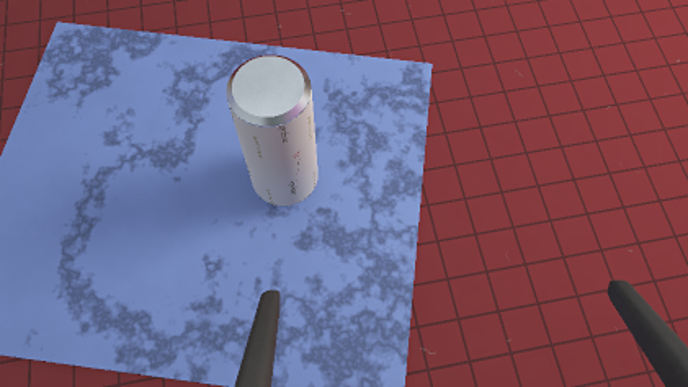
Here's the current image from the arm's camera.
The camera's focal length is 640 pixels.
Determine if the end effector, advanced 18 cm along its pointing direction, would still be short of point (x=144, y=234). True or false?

true

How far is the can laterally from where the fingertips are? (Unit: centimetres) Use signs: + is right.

-6.5

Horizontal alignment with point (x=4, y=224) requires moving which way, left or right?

left

